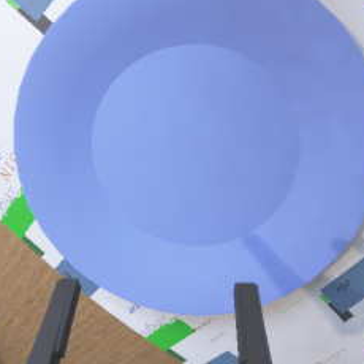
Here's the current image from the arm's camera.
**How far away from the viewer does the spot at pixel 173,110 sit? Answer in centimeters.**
20.1 centimeters or so.

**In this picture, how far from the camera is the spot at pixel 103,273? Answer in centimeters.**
That's 23.0 centimeters.

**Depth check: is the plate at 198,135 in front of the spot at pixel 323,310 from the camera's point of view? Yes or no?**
yes

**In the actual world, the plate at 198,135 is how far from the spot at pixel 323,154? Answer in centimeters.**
About 8.0 centimeters apart.

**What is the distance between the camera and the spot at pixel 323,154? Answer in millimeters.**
194 millimeters, roughly.

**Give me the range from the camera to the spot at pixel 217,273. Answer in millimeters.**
The depth is 229 millimeters.

